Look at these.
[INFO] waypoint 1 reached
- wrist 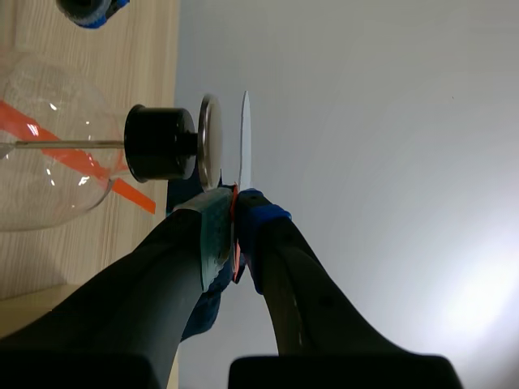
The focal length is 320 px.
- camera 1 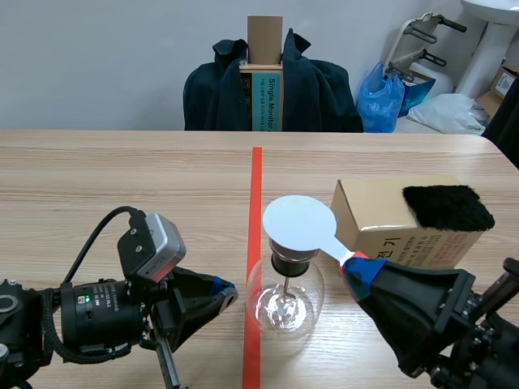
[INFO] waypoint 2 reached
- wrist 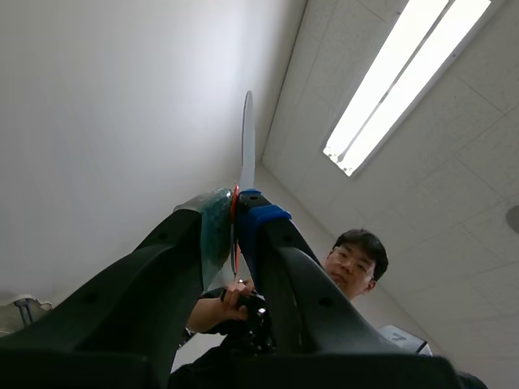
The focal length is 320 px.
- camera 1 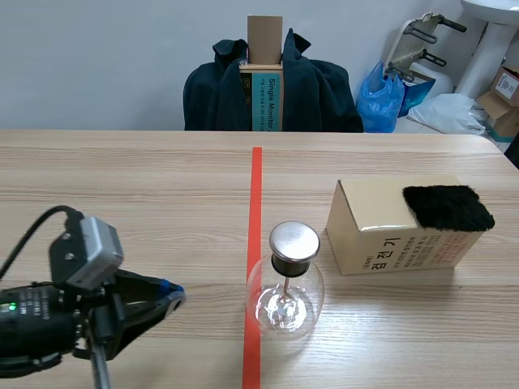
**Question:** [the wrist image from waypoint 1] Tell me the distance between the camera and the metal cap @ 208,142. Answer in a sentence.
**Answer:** The metal cap @ 208,142 is at a depth of 15.3 cm.

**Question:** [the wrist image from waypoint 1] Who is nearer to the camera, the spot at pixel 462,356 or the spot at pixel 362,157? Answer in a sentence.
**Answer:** Comparing the spot at pixel 462,356 and the spot at pixel 362,157, the smaller distance from the camera belongs to the spot at pixel 362,157.

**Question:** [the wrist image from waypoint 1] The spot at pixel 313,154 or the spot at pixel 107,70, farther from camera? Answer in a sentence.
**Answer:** Of the spot at pixel 313,154 and the spot at pixel 107,70, the more remote from the camera is the spot at pixel 313,154.

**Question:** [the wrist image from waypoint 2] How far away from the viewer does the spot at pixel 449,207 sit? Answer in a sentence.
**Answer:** The spot at pixel 449,207 sits 146.3 cm from the camera.

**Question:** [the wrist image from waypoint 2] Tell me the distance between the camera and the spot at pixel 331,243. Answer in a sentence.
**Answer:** The distance from the camera to the spot at pixel 331,243 comes out to 238.9 cm.

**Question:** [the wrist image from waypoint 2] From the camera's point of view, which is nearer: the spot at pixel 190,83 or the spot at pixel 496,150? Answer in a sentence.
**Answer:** From the camera's viewpoint, the closer of the spot at pixel 190,83 and the spot at pixel 496,150 is the spot at pixel 496,150.

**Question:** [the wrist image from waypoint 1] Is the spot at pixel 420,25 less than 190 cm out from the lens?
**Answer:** Yes

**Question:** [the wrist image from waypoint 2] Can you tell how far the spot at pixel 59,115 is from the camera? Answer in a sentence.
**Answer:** The distance from the camera to the spot at pixel 59,115 comes out to 109.3 cm.

